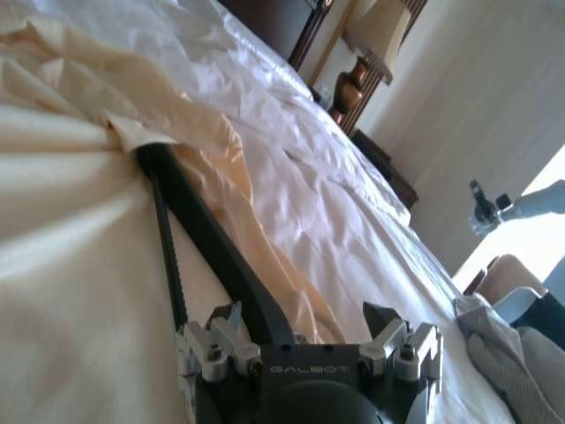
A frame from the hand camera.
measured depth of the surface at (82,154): 10.4 in
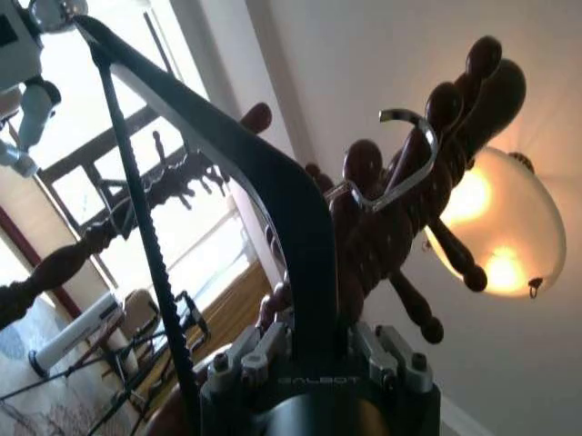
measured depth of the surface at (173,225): 169.9 in
